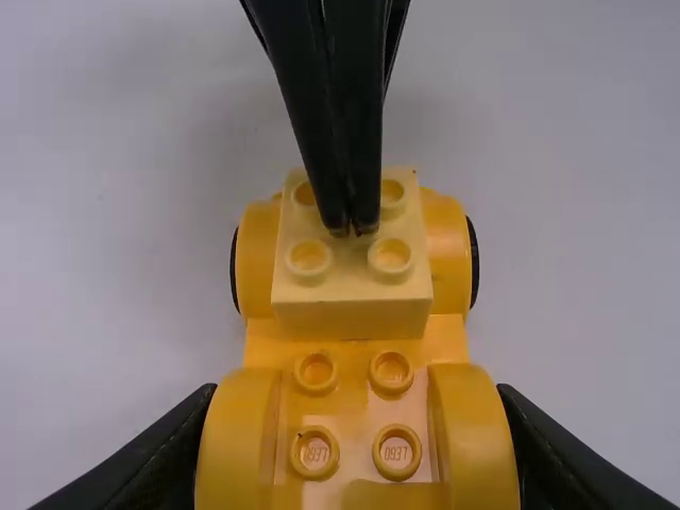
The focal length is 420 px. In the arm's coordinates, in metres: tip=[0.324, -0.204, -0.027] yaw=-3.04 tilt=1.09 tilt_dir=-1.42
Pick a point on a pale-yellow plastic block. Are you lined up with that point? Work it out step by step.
Pale-yellow plastic block: pixel (351, 317)
Going straight down, the gripper lands at: (351, 409)
Offset right in the image ≈ 0.003 m
Offset up in the image ≈ 0.015 m
Image right, in the arm's axes = (cos(yaw), sin(yaw)) = (cos(-3.04), sin(-3.04)) = (-0.995, -0.101)
Image up, in the arm's axes = (-sin(yaw), cos(yaw)) = (0.101, -0.995)
Move = offset right × image right + offset up × image up = 0.003 × (-0.995, -0.101) + 0.015 × (0.101, -0.995) = (-0.001, -0.015) m
New position = tip + move = (0.324, -0.204) + (-0.001, -0.015) = (0.323, -0.219) m
Distance to move = √((-0.001)² + (-0.015)²) = 0.015 m
Lined up (within 0.02 m)? 0.015 < 0.02, so yes
